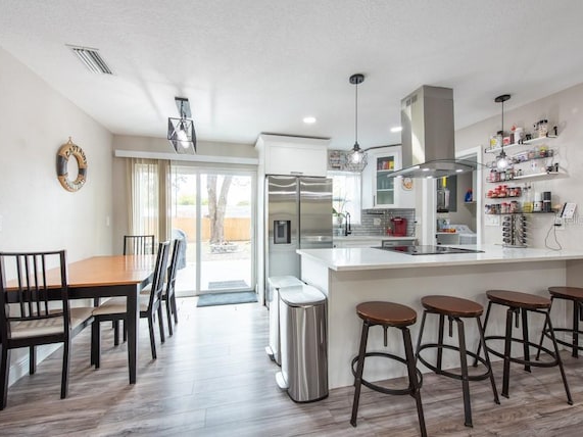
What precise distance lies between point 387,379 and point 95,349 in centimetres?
237

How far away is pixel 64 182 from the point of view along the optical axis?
2754mm

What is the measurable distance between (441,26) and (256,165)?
3276mm

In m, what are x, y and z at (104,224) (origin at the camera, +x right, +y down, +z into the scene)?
(-2.55, 0.08, 3.75)

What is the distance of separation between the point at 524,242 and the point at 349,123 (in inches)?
93.2

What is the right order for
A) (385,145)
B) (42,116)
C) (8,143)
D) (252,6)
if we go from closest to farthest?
(252,6), (8,143), (42,116), (385,145)

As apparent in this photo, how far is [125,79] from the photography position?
242 cm

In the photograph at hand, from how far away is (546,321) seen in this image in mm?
1992

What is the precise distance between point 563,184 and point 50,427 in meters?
4.50

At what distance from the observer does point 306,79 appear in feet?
8.03

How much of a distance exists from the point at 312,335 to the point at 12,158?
2.61 meters

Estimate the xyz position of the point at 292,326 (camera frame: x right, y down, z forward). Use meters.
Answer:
(0.01, 0.73, 1.88)

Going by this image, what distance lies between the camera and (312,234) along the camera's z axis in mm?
4070

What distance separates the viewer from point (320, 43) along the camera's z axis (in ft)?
6.37

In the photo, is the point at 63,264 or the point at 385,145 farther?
the point at 385,145

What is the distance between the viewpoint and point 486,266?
2328 millimetres

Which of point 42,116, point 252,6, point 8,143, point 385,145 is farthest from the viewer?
point 385,145

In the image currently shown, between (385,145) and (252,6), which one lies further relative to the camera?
(385,145)

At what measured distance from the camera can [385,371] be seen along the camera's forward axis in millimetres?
2142

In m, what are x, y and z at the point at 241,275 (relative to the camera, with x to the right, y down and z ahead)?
(-0.85, 0.96, 4.69)

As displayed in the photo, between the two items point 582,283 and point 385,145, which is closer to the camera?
point 582,283

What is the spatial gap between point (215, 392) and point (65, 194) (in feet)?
8.12

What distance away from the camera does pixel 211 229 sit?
4.50 meters
